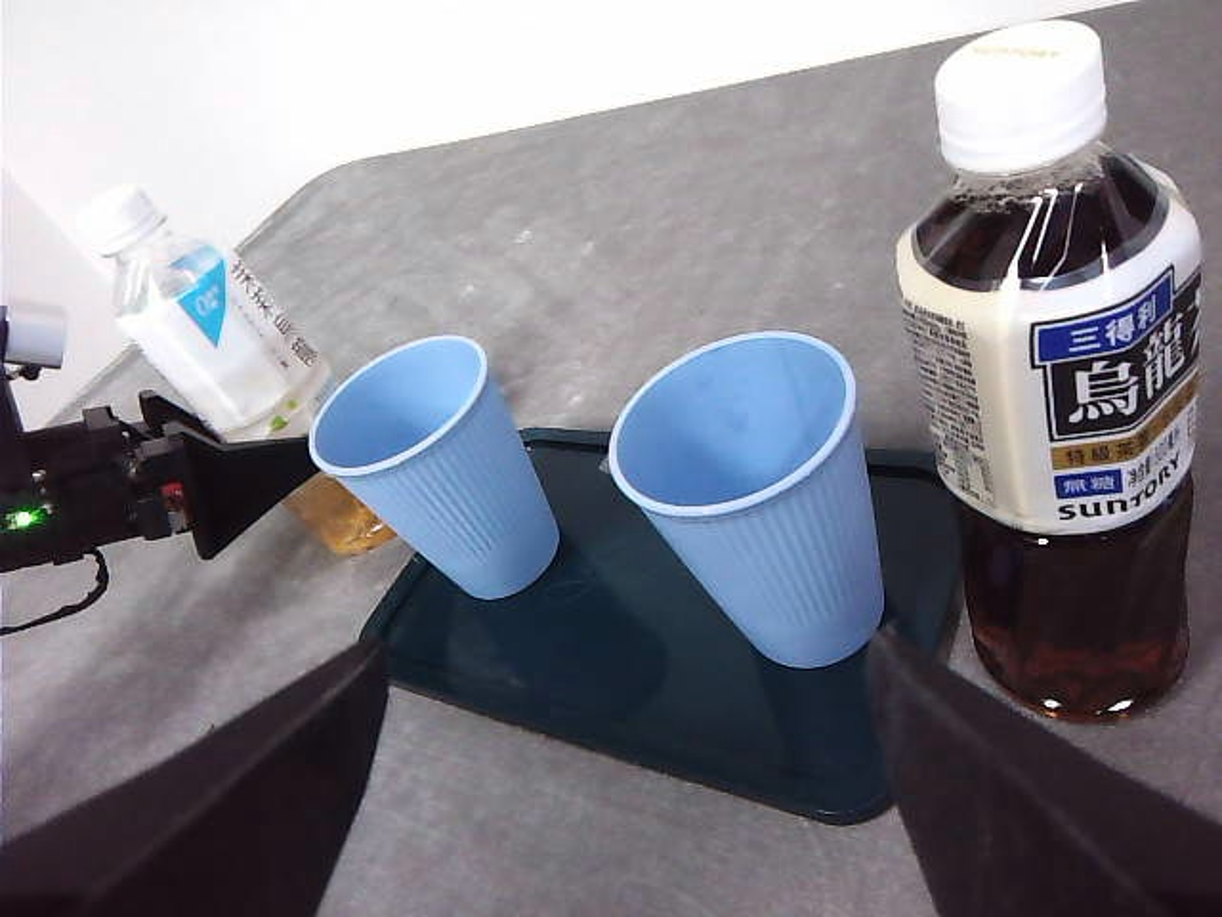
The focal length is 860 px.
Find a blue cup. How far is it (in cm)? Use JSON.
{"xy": [736, 447], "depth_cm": 32.5}
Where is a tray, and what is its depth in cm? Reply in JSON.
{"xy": [613, 658], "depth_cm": 35.9}
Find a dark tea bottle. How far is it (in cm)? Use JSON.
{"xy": [1051, 277], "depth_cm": 17.5}
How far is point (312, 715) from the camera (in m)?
0.097
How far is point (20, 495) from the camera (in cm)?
35.9
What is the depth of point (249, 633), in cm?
46.3
